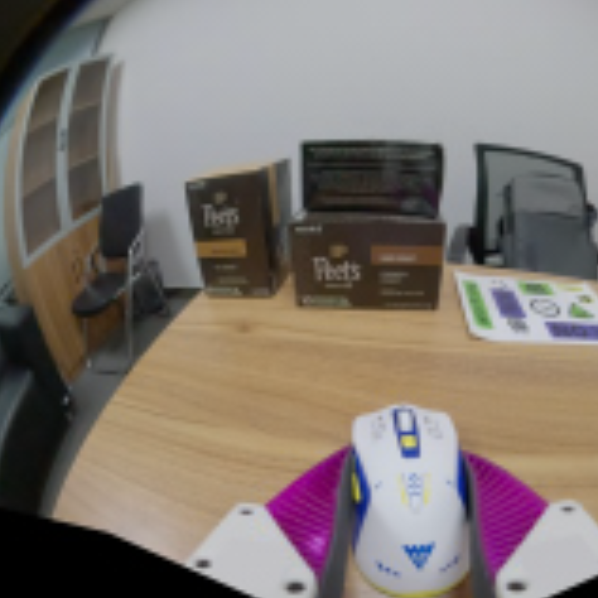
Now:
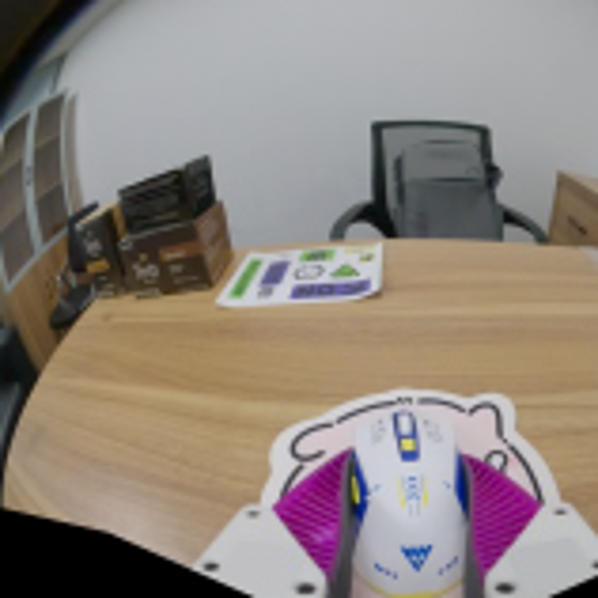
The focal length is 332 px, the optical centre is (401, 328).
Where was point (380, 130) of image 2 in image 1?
[482, 153]
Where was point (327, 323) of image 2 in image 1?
out of view
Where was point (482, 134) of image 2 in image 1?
[577, 172]
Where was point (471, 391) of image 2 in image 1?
out of view
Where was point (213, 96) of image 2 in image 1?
[288, 88]
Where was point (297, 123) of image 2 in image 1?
[380, 131]
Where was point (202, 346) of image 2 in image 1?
[487, 389]
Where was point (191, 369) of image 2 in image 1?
[493, 421]
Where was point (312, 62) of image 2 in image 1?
[401, 70]
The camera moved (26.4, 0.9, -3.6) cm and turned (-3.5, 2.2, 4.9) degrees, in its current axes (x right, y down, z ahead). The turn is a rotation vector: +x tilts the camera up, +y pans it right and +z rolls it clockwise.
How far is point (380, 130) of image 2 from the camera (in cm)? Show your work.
Match in image 1: (482, 153)
Lens distortion: too large to triangulate
Depth by eye ≈ 99.7 cm
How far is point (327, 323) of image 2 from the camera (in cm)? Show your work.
Match in image 1: out of view, so can't triangulate
Depth by eye ≈ 32.2 cm
